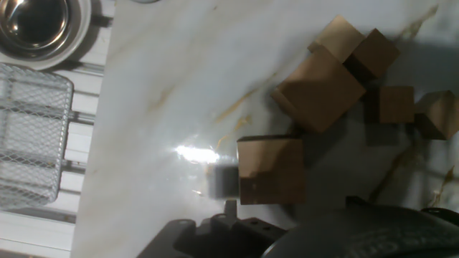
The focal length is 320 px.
Input: Tell me if the block located at (271,170) is wider than 100 millimetres. True or false?
Output: false
